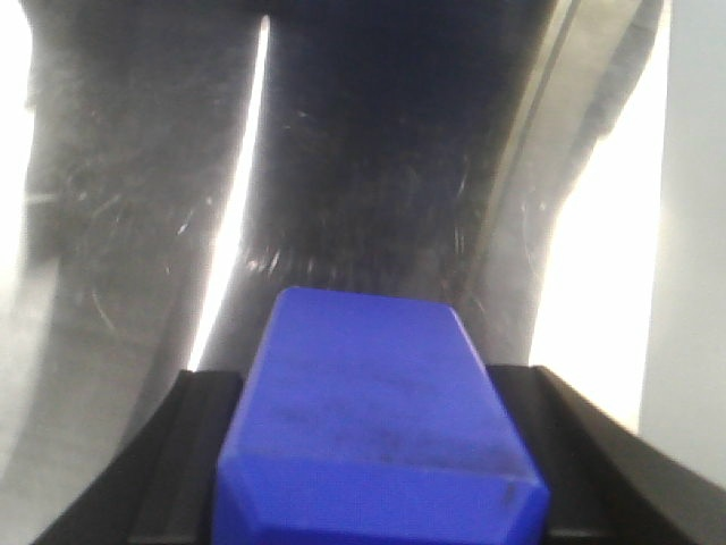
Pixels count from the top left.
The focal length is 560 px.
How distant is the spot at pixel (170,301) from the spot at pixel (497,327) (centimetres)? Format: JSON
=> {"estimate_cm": 15.6}
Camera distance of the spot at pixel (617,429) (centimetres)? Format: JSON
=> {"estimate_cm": 8.8}
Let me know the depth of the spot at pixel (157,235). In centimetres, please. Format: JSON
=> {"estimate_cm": 28.3}
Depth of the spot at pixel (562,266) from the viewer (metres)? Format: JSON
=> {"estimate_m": 0.286}
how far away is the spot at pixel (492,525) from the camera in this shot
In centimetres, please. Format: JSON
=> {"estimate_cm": 6.6}
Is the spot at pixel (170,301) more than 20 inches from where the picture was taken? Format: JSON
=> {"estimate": false}
